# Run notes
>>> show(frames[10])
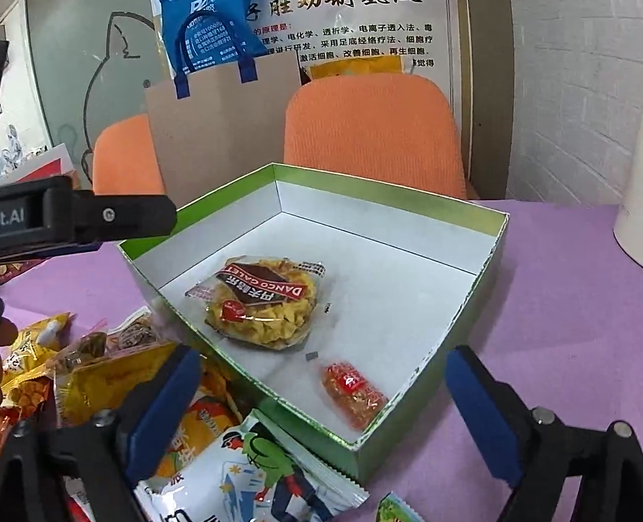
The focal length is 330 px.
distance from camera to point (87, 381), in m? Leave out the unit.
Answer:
0.160
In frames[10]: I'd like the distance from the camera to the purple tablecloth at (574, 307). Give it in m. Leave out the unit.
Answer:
0.215
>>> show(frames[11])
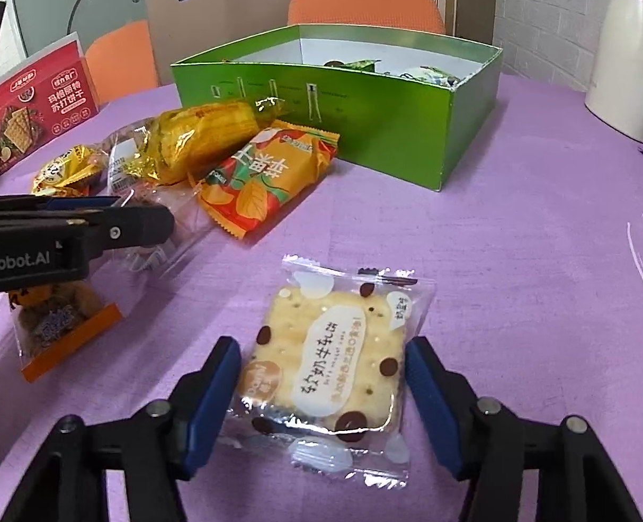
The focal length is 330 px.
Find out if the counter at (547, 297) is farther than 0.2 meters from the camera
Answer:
no
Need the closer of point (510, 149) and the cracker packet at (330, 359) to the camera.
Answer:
cracker packet at (330, 359)
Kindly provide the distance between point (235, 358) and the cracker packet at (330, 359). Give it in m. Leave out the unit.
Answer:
0.034
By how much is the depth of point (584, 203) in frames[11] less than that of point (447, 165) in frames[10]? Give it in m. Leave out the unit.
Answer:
0.413
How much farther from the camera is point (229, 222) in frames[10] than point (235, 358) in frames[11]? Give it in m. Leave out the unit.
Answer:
0.254
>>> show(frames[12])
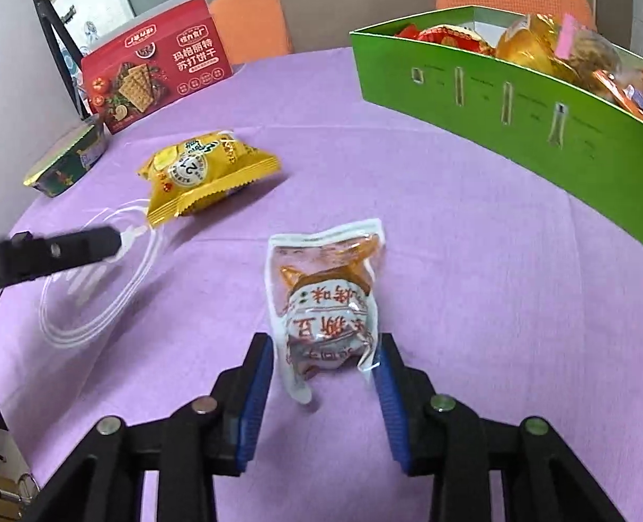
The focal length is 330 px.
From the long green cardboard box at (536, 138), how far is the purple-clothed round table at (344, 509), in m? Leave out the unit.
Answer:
0.215
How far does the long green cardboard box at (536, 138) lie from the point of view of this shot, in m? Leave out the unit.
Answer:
0.156
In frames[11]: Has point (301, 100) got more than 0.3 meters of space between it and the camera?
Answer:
no
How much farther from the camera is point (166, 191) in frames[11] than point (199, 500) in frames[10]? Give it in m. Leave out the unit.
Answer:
0.089
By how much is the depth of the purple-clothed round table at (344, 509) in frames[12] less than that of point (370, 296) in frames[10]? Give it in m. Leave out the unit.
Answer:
0.176
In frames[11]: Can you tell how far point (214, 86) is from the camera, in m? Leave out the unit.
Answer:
0.248
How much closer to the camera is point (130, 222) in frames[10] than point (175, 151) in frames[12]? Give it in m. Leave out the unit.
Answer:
0.095
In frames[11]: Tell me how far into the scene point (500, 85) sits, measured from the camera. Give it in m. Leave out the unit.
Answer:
0.350
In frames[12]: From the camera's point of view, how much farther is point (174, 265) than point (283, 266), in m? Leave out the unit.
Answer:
0.028
